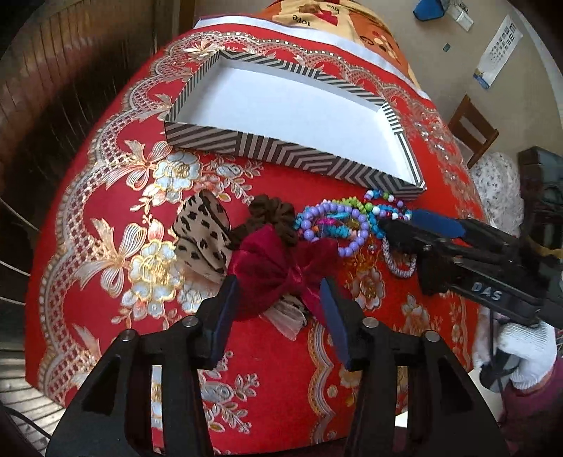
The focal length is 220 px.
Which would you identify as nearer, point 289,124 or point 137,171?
point 137,171

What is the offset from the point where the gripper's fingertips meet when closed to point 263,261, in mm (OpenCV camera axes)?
(-10, -13, 16)

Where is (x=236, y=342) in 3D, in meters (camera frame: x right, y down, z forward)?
(-0.034, 0.090, 0.155)

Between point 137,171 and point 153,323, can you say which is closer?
point 153,323

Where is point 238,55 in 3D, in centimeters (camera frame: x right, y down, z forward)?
(-6.9, -30.1, 27.8)

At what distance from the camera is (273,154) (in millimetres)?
214

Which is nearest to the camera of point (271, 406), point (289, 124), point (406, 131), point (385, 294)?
point (271, 406)

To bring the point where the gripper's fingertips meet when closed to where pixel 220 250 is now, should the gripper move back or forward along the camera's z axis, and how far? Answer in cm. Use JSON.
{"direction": "forward", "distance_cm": 1.9}

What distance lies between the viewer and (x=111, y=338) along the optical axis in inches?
4.89

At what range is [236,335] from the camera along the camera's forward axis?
0.157 m

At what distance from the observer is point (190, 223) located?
141 mm

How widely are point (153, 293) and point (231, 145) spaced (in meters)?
0.157

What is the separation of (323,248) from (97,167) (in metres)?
0.255

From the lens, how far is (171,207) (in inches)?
7.22

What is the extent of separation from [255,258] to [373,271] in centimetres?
13.8

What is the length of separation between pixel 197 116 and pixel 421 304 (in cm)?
36.3

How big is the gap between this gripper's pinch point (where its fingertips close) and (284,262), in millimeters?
24

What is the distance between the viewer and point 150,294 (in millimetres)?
150

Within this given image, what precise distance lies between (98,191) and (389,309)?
33.4 centimetres

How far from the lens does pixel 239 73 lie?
29.7 cm

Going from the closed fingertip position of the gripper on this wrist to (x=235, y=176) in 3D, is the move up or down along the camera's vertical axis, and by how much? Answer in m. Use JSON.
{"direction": "up", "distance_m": 0.090}

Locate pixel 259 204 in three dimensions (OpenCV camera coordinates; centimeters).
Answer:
(-1.6, -2.3, 18.8)

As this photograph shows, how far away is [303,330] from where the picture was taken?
17.2 cm

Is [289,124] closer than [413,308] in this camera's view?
No

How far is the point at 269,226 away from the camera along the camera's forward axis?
151 mm

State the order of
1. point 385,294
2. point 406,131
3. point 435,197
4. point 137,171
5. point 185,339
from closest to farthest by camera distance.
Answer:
1. point 185,339
2. point 137,171
3. point 385,294
4. point 435,197
5. point 406,131

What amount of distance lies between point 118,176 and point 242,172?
137 mm
